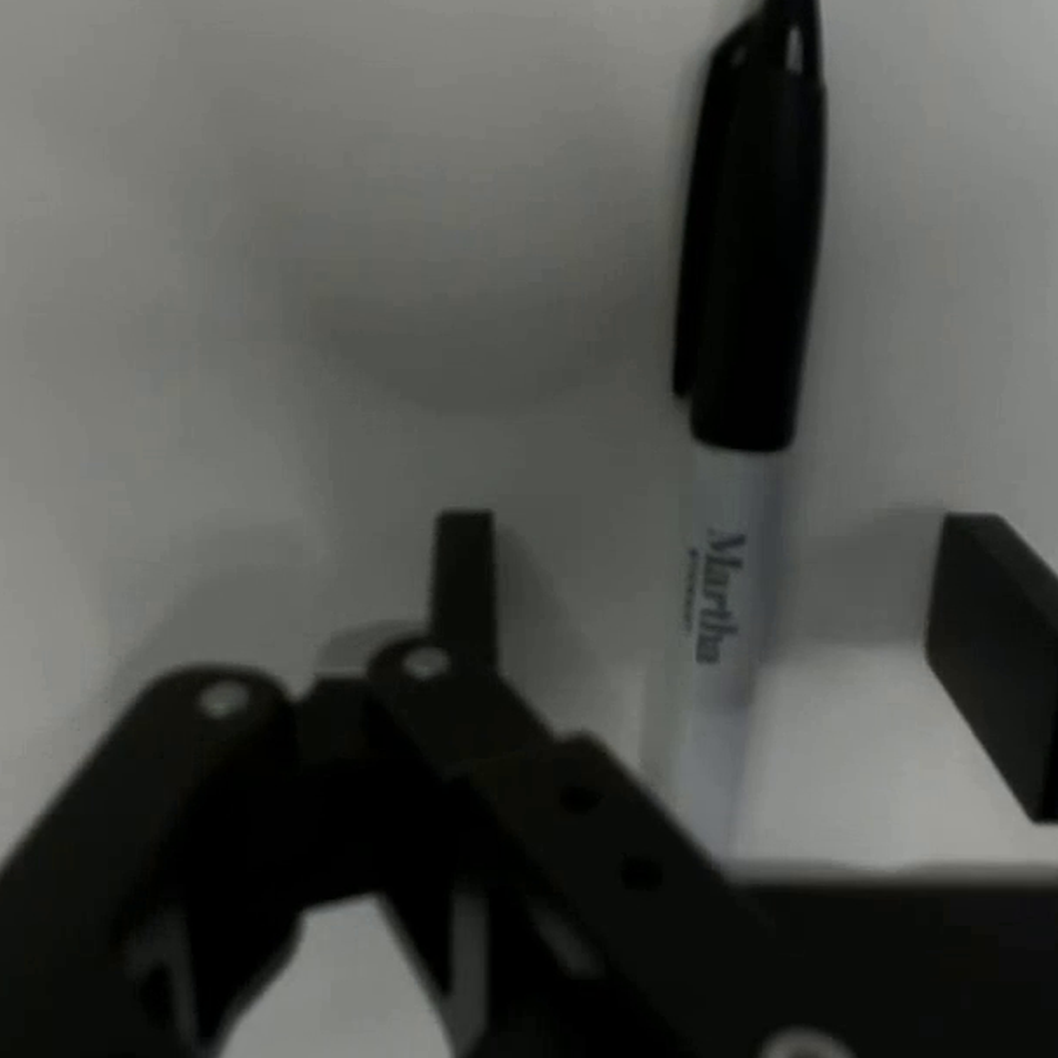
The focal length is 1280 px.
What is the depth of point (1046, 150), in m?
0.157
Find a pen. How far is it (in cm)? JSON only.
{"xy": [759, 131], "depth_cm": 14.8}
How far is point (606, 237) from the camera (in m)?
0.158
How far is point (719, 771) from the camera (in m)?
0.179
